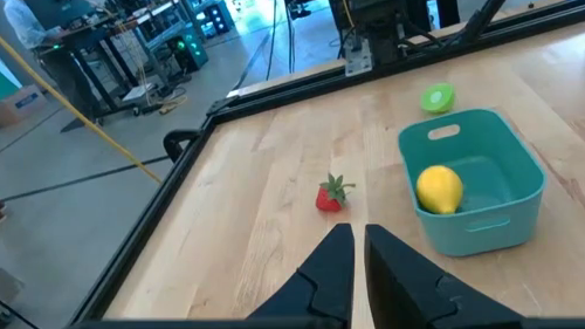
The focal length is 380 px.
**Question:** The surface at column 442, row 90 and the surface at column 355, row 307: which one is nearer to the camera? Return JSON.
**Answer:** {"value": "surface at column 355, row 307"}

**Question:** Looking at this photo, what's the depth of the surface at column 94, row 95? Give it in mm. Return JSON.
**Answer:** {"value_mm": 4043}

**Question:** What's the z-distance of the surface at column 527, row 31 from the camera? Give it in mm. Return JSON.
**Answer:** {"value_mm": 607}

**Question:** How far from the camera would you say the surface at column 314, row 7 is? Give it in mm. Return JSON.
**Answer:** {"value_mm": 1140}

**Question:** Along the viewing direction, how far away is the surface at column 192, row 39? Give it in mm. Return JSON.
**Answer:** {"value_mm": 4742}

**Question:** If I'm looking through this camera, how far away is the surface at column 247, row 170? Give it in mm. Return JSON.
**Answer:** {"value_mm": 582}

